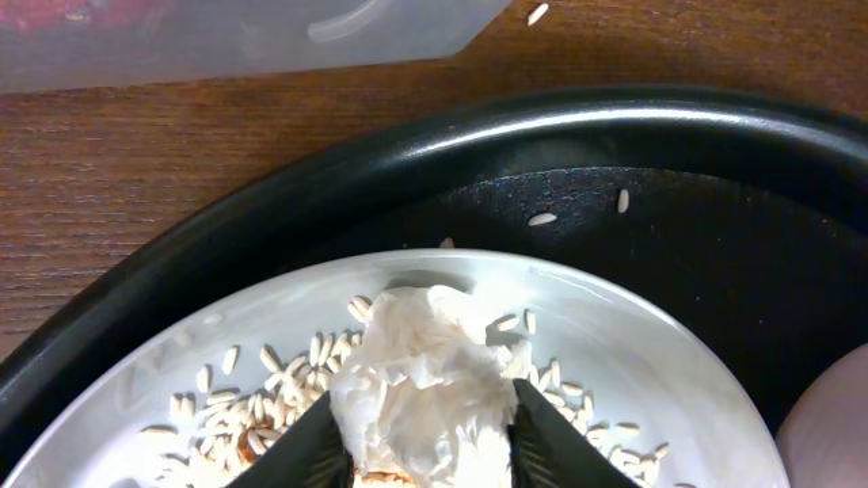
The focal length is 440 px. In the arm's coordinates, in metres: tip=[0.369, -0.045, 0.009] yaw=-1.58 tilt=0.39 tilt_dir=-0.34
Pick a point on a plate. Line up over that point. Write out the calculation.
Plate: pixel (638, 359)
Where the gripper would land: (431, 401)
Error right in the image ~ 0.053 m
Error up in the image ~ 0.004 m
Image right, in the arm's axes = (cos(yaw), sin(yaw)) = (cos(-1.58), sin(-1.58)) = (-0.009, -1.000)
Image up, in the arm's axes = (-sin(yaw), cos(yaw)) = (1.000, -0.009)
Move = error right * image right + error up * image up = 0.053 * (-0.009, -1.000) + 0.004 * (1.000, -0.009) = (0.004, -0.053) m
Goal = tip + move = (0.369, -0.045) + (0.004, -0.053) = (0.373, -0.098) m
Length of the move = sqrt(0.004**2 + (-0.053)**2) = 0.053 m
Lined up before the move (within 0.02 m)? 0.053 >= 0.02, so no
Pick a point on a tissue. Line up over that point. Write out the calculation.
Tissue: pixel (412, 338)
Where the gripper would land: (431, 401)
Error right in the image ~ -0.004 m
Error up in the image ~ 0.016 m
Image right, in the arm's axes = (cos(yaw), sin(yaw)) = (cos(-1.58), sin(-1.58)) = (-0.009, -1.000)
Image up, in the arm's axes = (-sin(yaw), cos(yaw)) = (1.000, -0.009)
Move = error right * image right + error up * image up = -0.004 * (-0.009, -1.000) + 0.016 * (1.000, -0.009) = (0.016, 0.004) m
Goal = tip + move = (0.369, -0.045) + (0.016, 0.004) = (0.385, -0.041) m
Length of the move = sqrt(0.016**2 + 0.004**2) = 0.016 m
Lined up before the move (within 0.02 m)? 0.016 < 0.02, so yes
